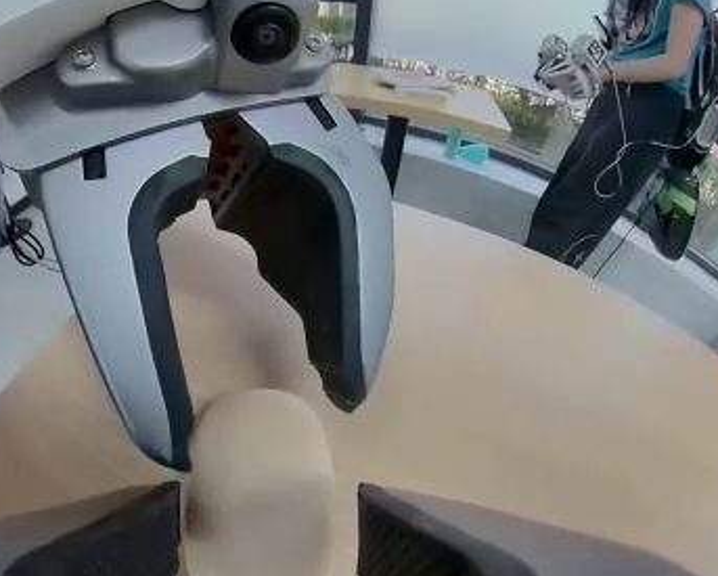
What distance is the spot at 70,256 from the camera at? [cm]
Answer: Roughly 7.1 centimeters.
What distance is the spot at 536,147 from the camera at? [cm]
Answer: Roughly 161.3 centimeters.
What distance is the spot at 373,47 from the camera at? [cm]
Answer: Roughly 148.3 centimeters.
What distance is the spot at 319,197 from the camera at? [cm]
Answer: Roughly 12.3 centimeters.
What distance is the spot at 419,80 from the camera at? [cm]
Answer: Roughly 94.9 centimeters.
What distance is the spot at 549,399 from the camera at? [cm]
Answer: Roughly 19.8 centimeters.
